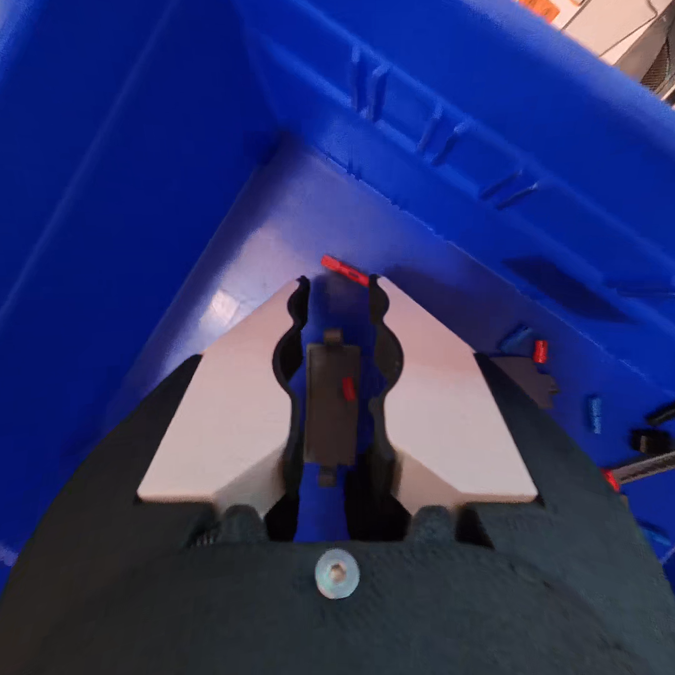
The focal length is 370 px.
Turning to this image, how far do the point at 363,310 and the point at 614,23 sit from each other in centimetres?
15.6

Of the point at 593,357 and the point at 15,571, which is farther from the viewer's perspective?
the point at 593,357

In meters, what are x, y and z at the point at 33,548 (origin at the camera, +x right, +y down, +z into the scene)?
(-0.046, 0.032, 0.058)

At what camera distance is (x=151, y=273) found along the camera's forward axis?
5.59 inches

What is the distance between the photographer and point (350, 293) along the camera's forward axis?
16.6cm

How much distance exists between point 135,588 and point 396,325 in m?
0.078

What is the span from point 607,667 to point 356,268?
14.0 cm

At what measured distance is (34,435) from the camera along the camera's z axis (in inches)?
5.53

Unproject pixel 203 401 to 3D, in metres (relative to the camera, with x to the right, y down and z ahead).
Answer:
(-0.029, 0.013, 0.082)

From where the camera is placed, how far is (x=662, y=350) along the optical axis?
0.427ft

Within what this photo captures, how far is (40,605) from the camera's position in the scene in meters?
0.052

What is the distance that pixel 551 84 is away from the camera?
0.062 metres

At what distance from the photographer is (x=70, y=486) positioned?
0.066 meters

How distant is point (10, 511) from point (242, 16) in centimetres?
19.2

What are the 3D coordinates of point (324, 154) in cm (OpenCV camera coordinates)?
(-0.5, -7.9, 15.3)

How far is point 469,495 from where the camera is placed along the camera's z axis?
0.209 ft

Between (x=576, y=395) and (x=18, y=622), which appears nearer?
(x=18, y=622)

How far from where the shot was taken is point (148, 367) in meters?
0.174

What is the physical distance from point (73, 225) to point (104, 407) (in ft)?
0.359

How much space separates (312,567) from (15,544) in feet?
0.500
